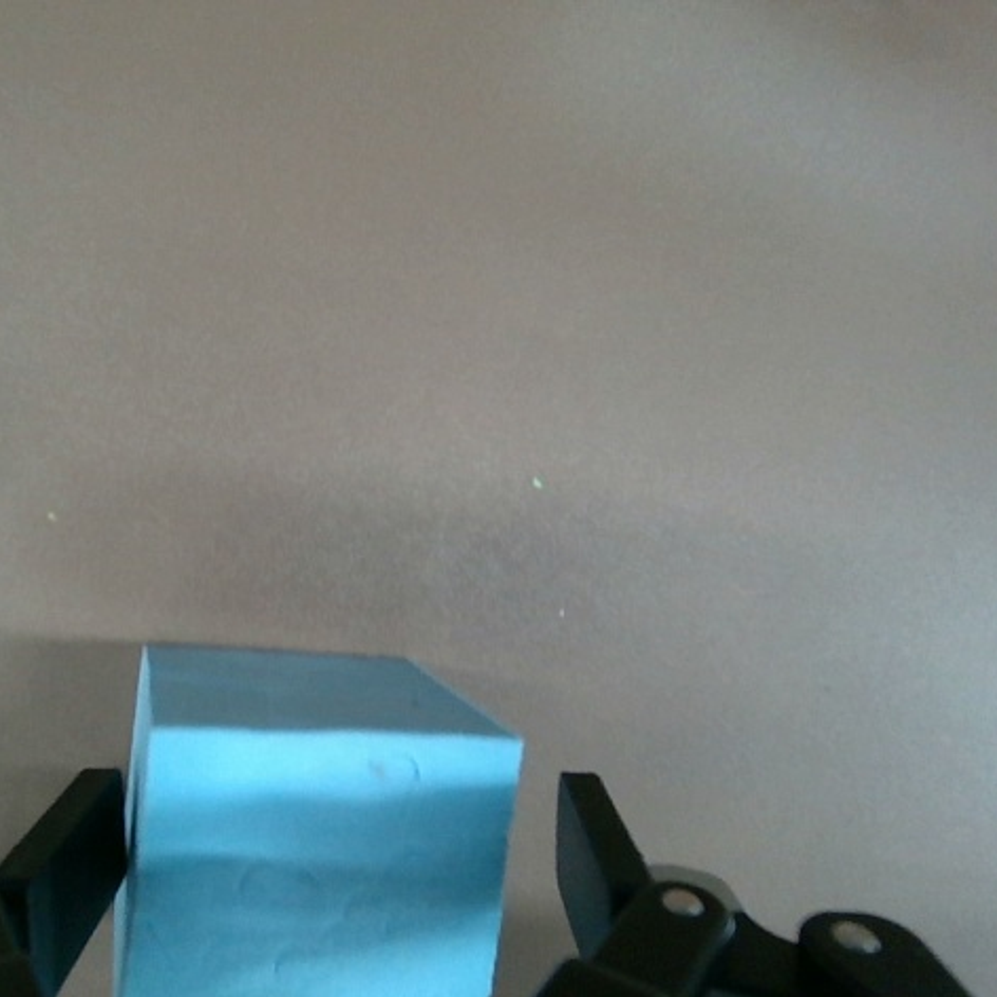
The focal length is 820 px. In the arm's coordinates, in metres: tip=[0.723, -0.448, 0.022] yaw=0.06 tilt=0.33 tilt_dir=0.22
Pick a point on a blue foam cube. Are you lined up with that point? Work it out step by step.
Blue foam cube: at (324, 848)
Spot straight below the gripper: (339, 825)
Gap right in the picture ≈ -0.011 m
Gap up in the picture ≈ 0.012 m, after correcting for the viewing angle (in raw pixels, the point is below the landing spot)
Picture right, in the arm's axes = (cos(yaw), sin(yaw)) = (cos(0.06), sin(0.06)) = (0.998, 0.060)
Picture up, in the arm's axes = (-sin(yaw), cos(yaw)) = (-0.060, 0.998)
Move = gap right * picture right + gap up * picture up = -0.011 * (0.998, 0.060) + 0.012 * (-0.060, 0.998) = (-0.012, 0.011) m
Goal = tip + move = (0.723, -0.448) + (-0.012, 0.011) = (0.711, -0.437) m
Distance to move = sqrt((-0.012)^2 + 0.011^2) = 0.016 m
Lined up (within 0.02 m)? 0.016 < 0.02, so yes
